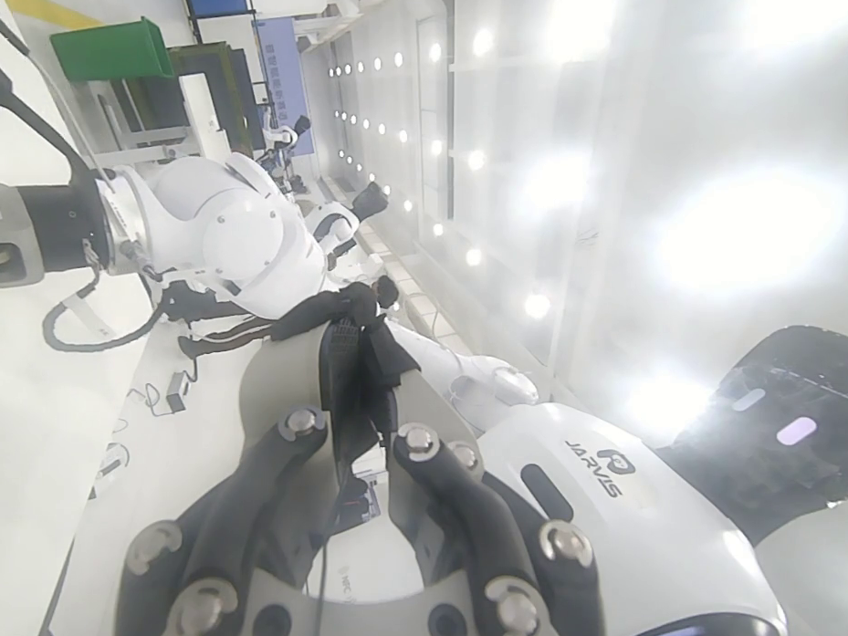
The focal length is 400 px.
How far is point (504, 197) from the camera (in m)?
6.04
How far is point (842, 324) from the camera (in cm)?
360.0
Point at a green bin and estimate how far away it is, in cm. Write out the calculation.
Pixel: (130, 49)
Opposite edges: (61, 65), (164, 45)
Size in the image = √((164 − 61)² + (65 − 45)²) = 105 px
Real size ≈ 52.9 cm
Depth = focal length × real size ÷ size in the image = 400 × 52.9 ÷ 105 = 201.5 cm
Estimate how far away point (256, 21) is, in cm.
585.6
